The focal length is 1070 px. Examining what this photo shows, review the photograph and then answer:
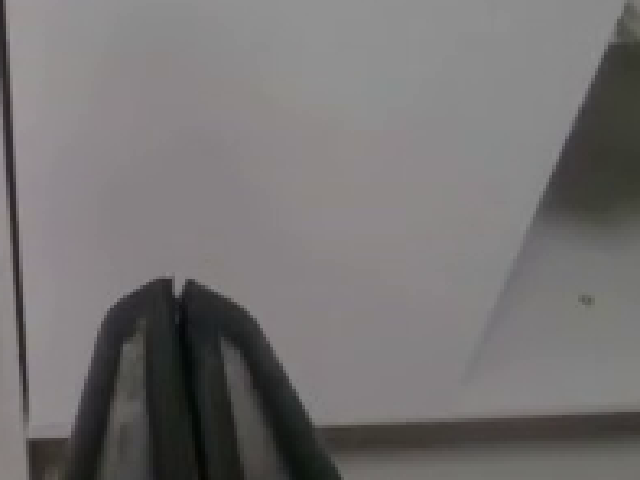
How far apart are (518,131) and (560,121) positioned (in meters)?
0.016

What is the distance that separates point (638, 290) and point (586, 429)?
118mm

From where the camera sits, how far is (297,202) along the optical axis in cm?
43.9

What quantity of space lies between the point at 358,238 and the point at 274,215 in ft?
0.136

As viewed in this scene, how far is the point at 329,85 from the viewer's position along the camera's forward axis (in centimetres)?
40.5

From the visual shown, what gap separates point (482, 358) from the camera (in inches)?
23.40

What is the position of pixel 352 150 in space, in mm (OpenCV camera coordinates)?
(9, -34, 428)

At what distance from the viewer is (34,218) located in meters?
0.409

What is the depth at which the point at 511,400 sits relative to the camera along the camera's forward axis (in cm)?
58.3

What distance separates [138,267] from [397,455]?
295 mm

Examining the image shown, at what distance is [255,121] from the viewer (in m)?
0.407

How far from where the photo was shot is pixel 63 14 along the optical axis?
35.4 cm

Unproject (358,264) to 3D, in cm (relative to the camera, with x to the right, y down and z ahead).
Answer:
(1.4, 1.1, 47.4)

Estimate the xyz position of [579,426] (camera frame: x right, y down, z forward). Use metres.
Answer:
(0.162, 0.122, 0.721)

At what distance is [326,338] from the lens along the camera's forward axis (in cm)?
50.3

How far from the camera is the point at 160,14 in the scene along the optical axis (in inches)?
14.38
